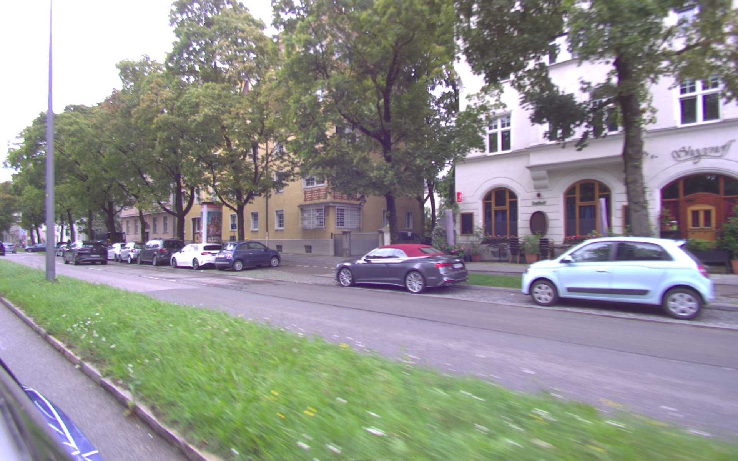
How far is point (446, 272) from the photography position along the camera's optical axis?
35.6 ft

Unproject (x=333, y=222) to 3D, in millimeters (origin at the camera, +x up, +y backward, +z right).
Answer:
(482, -27965, -2186)

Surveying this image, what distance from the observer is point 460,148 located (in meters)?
13.1

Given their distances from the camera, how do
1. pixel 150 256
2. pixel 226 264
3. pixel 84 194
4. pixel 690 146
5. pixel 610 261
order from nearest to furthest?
pixel 610 261, pixel 690 146, pixel 226 264, pixel 150 256, pixel 84 194

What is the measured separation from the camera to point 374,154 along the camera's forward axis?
16164 mm

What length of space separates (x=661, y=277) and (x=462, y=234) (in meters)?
13.4

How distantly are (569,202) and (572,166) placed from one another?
1.84m

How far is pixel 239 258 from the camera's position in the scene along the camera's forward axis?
19221 millimetres

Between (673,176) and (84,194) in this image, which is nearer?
(673,176)

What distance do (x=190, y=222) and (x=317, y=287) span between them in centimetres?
3470

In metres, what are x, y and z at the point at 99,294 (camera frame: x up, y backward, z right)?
(-1.27, -7.63, -5.25)

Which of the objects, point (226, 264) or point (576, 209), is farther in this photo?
point (226, 264)

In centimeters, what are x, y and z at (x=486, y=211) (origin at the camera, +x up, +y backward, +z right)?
(90, -2028, 653)

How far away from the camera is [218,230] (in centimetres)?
2546

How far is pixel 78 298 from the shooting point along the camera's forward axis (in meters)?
7.21

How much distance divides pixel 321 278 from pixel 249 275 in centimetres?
409

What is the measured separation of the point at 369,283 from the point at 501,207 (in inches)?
413

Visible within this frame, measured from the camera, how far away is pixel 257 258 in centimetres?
2004

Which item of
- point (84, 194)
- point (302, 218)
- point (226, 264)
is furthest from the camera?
point (84, 194)

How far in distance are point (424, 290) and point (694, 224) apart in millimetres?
11811

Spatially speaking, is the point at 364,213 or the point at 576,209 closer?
the point at 576,209

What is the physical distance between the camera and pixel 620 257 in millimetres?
8168

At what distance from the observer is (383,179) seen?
13.5 metres
